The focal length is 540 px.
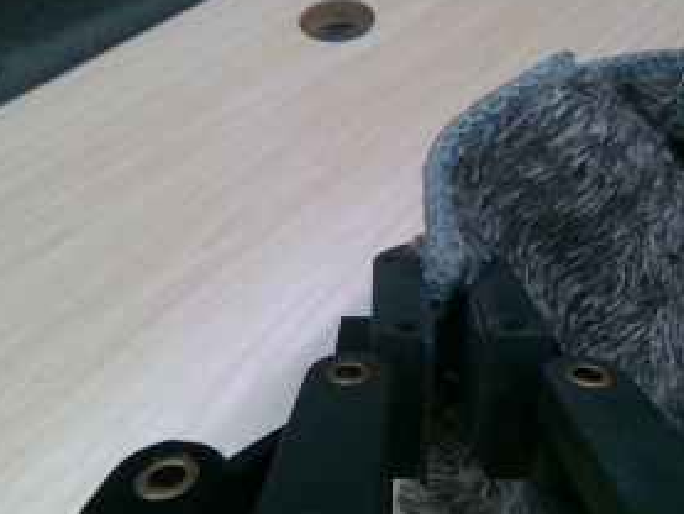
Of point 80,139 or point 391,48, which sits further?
point 391,48

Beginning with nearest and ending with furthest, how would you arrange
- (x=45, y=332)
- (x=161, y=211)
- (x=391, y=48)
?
(x=45, y=332) → (x=161, y=211) → (x=391, y=48)

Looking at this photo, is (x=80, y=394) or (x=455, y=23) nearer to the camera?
(x=80, y=394)

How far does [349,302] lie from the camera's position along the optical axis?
233 mm

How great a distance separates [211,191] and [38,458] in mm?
137

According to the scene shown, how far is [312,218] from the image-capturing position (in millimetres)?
261

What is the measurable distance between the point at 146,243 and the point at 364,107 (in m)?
0.137

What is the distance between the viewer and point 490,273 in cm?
8.8

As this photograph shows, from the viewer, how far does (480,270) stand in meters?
0.089

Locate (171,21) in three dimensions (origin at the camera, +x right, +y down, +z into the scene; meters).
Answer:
(-0.112, -0.156, 0.367)

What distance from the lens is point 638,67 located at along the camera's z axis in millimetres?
104

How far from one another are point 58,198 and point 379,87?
181 millimetres

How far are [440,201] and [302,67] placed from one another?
0.873ft

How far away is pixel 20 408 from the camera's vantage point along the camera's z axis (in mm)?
220

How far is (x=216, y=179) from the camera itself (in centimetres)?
28.1

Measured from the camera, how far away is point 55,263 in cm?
26.0

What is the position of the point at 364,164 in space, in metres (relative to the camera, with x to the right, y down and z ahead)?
(0.012, -0.048, 0.279)

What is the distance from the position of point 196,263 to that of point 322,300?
0.205 feet

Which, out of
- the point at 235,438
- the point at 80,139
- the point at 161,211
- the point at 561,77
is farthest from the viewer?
the point at 80,139

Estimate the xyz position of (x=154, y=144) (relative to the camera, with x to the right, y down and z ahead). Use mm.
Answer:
(-100, -61, 300)

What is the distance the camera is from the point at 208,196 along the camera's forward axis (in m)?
0.275

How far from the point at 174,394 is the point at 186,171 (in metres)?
0.121

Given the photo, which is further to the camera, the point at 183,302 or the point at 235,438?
the point at 183,302
